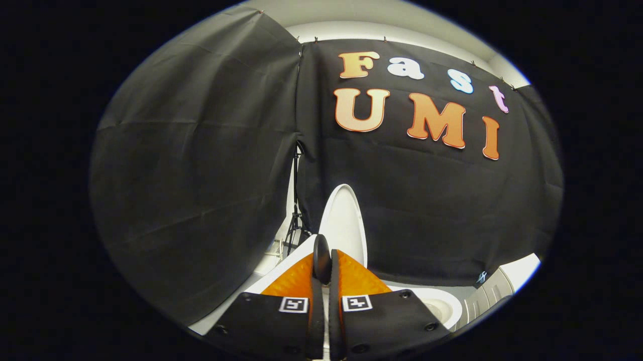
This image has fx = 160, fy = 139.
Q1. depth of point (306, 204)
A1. Roughly 130.7 centimetres.

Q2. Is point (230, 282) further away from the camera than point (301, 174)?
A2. no

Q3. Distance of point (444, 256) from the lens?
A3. Somewhere near 90.2 centimetres.

